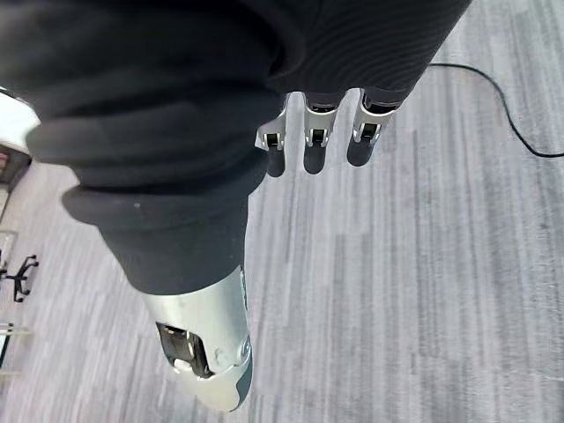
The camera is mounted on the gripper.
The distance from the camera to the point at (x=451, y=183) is 56.6 cm.
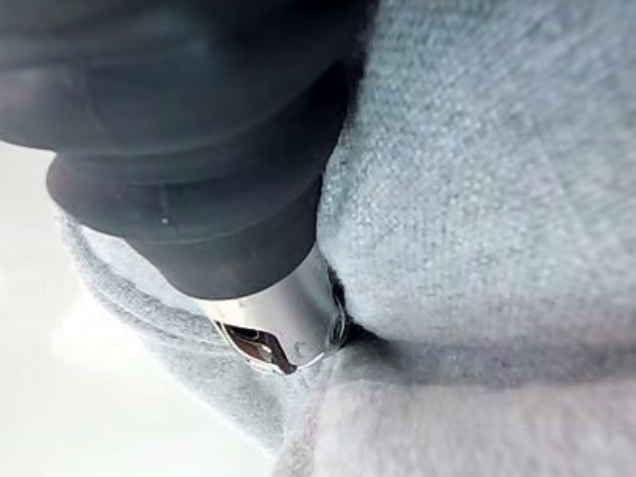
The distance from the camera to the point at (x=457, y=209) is 6.5 cm.
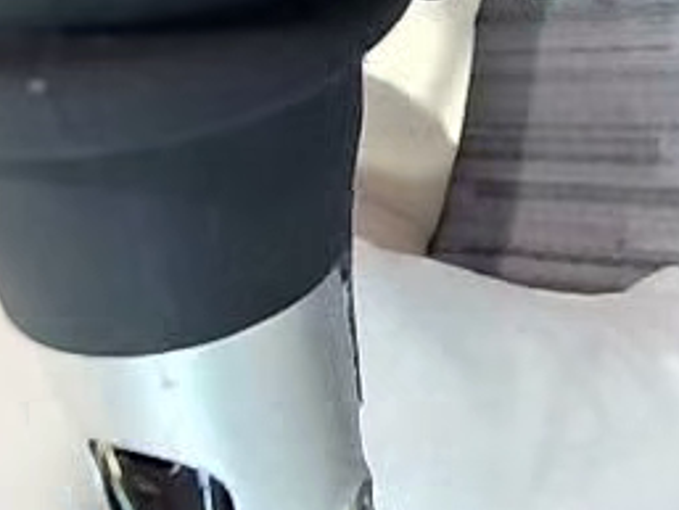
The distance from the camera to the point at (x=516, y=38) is 70.8 cm.
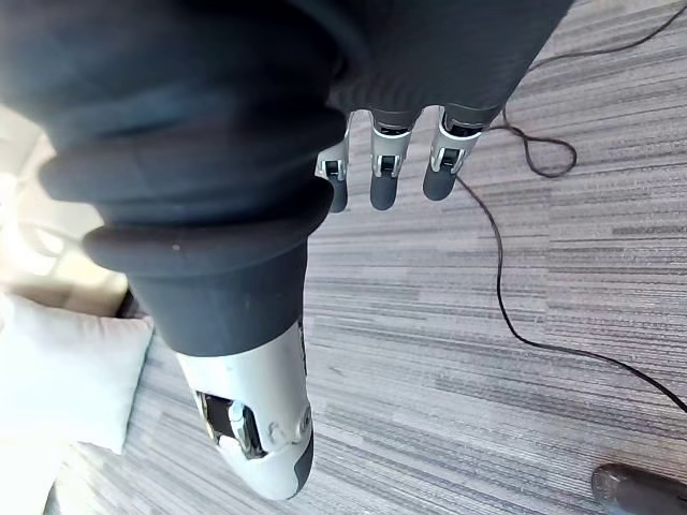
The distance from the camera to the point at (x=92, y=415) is 112.2 cm.
